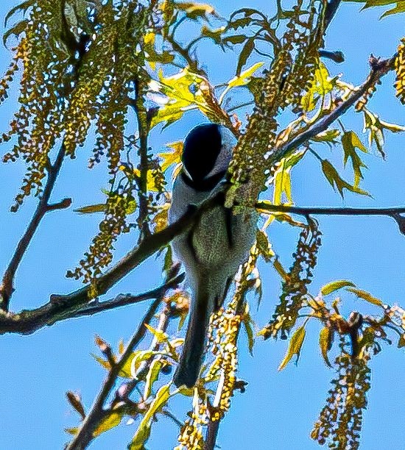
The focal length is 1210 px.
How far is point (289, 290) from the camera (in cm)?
43.7
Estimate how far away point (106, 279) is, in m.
0.44
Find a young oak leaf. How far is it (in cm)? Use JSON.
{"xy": [353, 154], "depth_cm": 52.1}
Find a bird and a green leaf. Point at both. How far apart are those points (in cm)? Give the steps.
Bird: pixel (206, 237), depth ≈ 52.1 cm
Green leaf: pixel (180, 96), depth ≈ 51.4 cm
Difference across the image ≈ 6.1 cm
Depth difference = 52.1 − 51.4 = 0.7 cm
Total distance = √(difference across the image² + depth difference²) = √(6.1² + 0.7²) = 6.1 cm
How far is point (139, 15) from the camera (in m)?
0.40
